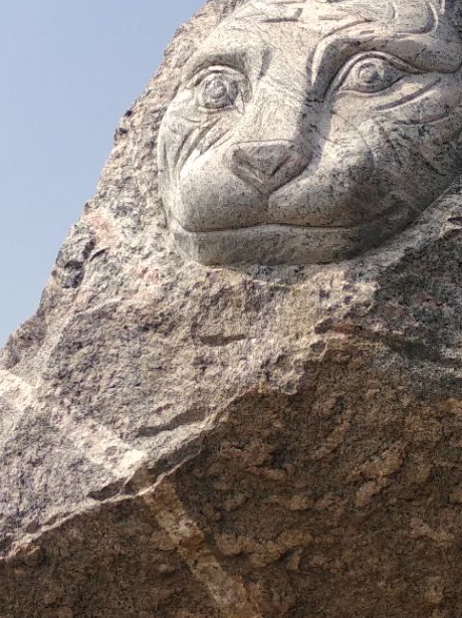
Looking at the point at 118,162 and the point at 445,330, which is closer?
the point at 445,330

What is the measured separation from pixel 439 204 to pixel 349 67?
561 millimetres

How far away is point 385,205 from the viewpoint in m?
3.79

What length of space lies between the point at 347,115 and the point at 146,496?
130cm

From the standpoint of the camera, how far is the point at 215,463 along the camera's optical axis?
12.2ft

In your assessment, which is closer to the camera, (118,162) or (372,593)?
(372,593)

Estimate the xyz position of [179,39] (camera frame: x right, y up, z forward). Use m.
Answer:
(-0.20, 1.03, 4.99)

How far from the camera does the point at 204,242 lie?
156 inches

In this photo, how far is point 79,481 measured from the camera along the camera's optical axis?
389cm

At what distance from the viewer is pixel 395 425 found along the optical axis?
3.59 m

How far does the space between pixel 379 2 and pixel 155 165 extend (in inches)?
36.8

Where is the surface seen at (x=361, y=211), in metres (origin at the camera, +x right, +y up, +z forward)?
(0.38, 0.28, 3.76)

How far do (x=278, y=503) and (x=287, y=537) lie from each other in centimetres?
12

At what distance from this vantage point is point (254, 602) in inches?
153

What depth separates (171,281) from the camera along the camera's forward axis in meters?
4.01

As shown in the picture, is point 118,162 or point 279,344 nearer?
point 279,344

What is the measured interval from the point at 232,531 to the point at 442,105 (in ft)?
4.75

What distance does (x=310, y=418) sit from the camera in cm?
362

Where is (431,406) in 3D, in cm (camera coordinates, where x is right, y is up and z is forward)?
(55, -27, 354)

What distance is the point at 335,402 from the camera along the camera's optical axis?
11.8ft

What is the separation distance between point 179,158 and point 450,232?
0.97 metres
